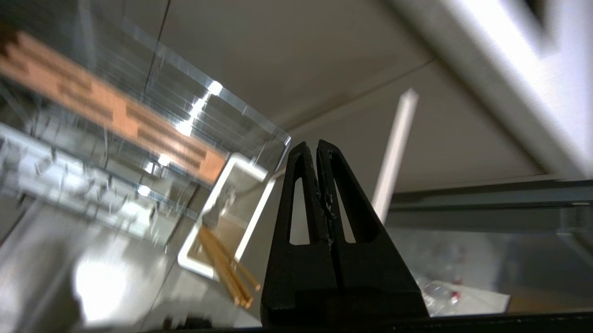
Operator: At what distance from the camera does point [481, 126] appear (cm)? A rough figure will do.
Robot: 47
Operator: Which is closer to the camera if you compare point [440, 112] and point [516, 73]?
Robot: point [516, 73]
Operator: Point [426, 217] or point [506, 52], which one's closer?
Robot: point [506, 52]
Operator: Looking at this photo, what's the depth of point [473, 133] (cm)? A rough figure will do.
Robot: 49
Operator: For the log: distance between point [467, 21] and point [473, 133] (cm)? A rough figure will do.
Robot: 23
